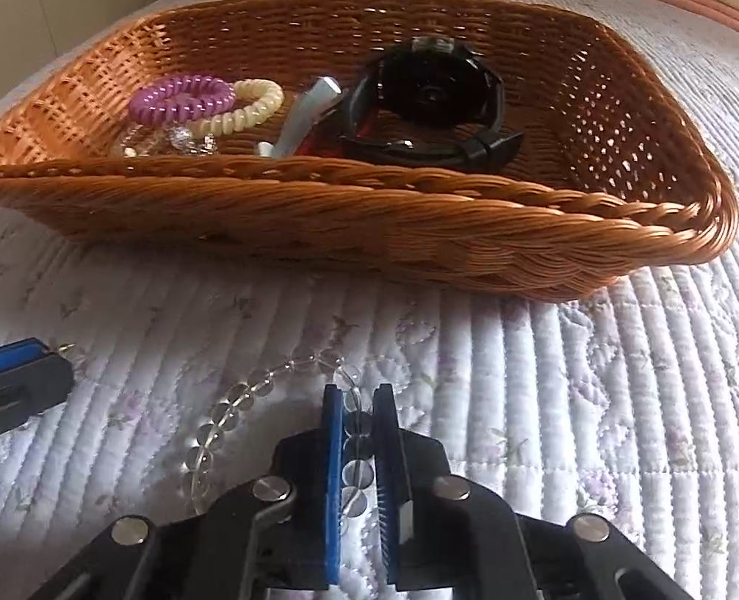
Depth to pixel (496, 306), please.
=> 15.3 cm
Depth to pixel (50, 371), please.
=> 11.9 cm
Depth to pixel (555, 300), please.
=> 14.7 cm
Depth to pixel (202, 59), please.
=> 24.1 cm
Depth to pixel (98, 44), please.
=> 19.3 cm
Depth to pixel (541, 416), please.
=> 12.5 cm
